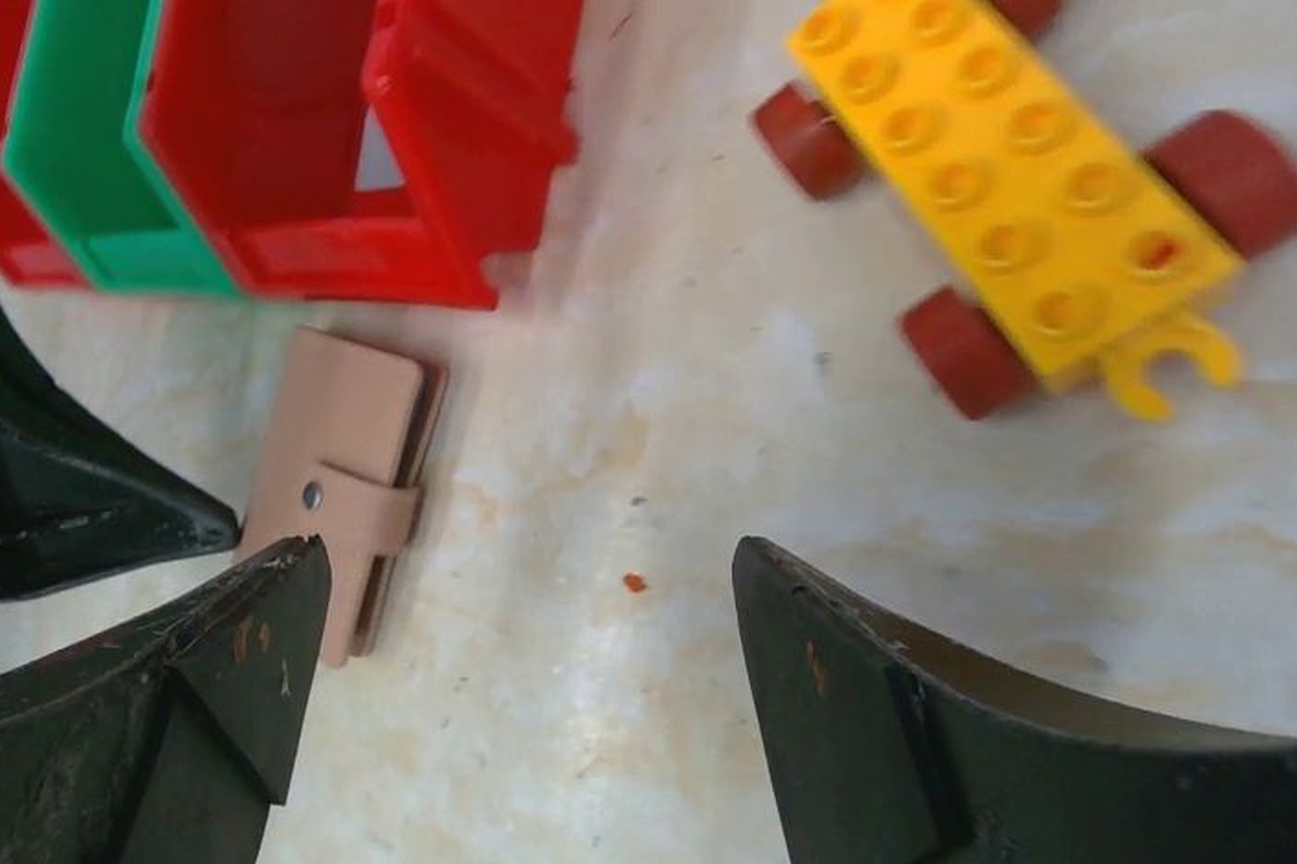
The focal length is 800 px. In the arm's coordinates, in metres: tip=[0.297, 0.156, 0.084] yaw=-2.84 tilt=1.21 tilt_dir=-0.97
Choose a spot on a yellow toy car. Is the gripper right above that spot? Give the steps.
Yellow toy car: at (1035, 184)
Where the gripper would land: (694, 579)
Gap right in the image ~ 0.087 m
Gap up in the image ~ 0.065 m
Image right, in the arm's axes = (cos(yaw), sin(yaw)) = (cos(-2.84), sin(-2.84)) = (-0.955, -0.297)
Image up, in the arm's axes = (-sin(yaw), cos(yaw)) = (0.297, -0.955)
Move = gap right * image right + gap up * image up = 0.087 * (-0.955, -0.297) + 0.065 * (0.297, -0.955) = (-0.064, -0.088) m
Goal = tip + move = (0.297, 0.156) + (-0.064, -0.088) = (0.233, 0.068) m
Distance to move = sqrt((-0.064)**2 + (-0.088)**2) = 0.109 m
Lined up (within 0.02 m)? 0.109 >= 0.02, so no
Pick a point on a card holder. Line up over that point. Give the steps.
Card holder: at (336, 470)
Where the gripper would land: (694, 579)
Gap right in the image ~ -0.119 m
Gap up in the image ~ 0.039 m
Image right, in the arm's axes = (cos(yaw), sin(yaw)) = (cos(-2.84), sin(-2.84)) = (-0.955, -0.297)
Image up, in the arm's axes = (-sin(yaw), cos(yaw)) = (0.297, -0.955)
Move = gap right * image right + gap up * image up = -0.119 * (-0.955, -0.297) + 0.039 * (0.297, -0.955) = (0.125, -0.002) m
Goal = tip + move = (0.297, 0.156) + (0.125, -0.002) = (0.422, 0.154) m
Distance to move = sqrt(0.125**2 + (-0.002)**2) = 0.125 m
Lined up to begin with (within 0.02 m)? 0.125 >= 0.02, so no
